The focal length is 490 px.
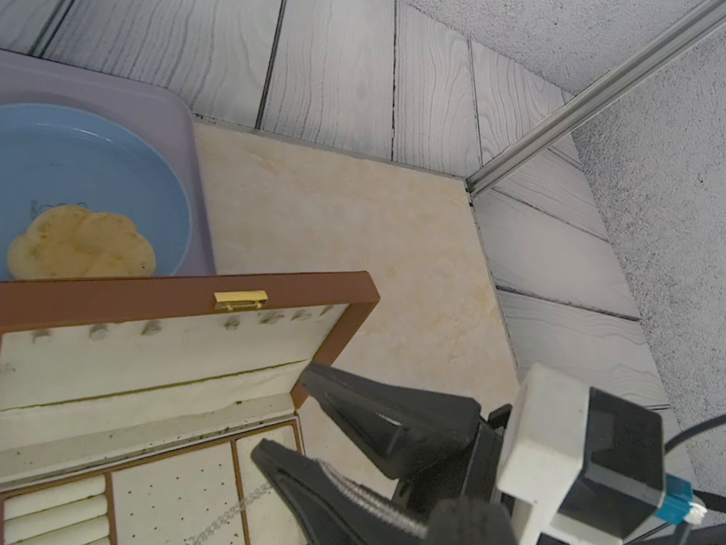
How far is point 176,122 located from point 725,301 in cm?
75.1

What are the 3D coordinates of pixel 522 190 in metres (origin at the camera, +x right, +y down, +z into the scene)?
(0.293, -0.139, 0.845)

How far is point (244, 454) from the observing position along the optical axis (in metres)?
0.468

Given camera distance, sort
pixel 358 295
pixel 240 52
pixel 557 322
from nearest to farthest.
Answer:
pixel 358 295, pixel 240 52, pixel 557 322

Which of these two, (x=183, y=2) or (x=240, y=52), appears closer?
(x=183, y=2)

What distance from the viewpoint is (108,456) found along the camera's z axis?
0.418 meters

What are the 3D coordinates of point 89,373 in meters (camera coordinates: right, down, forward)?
(-0.170, 0.059, 0.359)

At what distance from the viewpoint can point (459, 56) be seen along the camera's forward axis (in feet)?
2.145

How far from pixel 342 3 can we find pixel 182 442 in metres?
0.449

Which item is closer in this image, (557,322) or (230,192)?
(230,192)

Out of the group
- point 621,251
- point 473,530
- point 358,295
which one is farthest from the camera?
point 621,251

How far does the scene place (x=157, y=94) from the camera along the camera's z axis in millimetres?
605

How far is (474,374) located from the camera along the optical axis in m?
0.763

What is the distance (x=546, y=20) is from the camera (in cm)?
62.5

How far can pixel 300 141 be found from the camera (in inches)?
28.38

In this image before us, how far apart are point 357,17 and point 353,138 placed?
20.9 centimetres

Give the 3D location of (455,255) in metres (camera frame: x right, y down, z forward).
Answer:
(0.165, -0.027, 0.834)

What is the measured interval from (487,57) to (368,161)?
238 millimetres

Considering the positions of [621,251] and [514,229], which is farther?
[514,229]

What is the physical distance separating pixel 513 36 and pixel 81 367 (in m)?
0.612

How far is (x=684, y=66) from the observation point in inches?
25.94

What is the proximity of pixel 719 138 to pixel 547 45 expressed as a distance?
281mm

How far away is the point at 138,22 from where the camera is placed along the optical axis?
1.733ft
